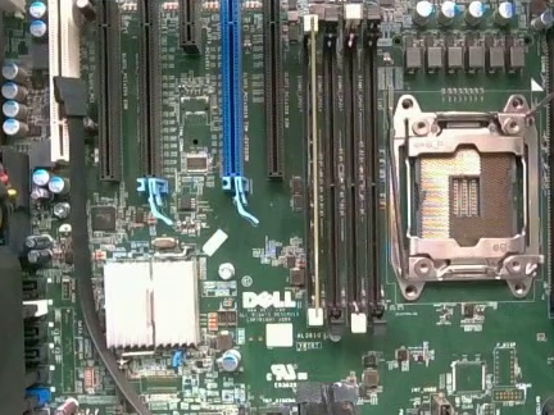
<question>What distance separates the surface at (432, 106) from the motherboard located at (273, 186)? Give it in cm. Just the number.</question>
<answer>9.1</answer>
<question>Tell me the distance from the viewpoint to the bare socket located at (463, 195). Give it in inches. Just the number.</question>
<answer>10.0</answer>
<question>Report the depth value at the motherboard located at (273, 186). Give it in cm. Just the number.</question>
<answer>26.0</answer>
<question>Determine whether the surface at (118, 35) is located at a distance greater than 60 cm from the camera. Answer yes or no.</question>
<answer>no</answer>
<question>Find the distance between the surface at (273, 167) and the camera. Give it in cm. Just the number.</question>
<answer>25.3</answer>
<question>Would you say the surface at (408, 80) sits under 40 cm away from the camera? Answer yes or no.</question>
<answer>yes</answer>
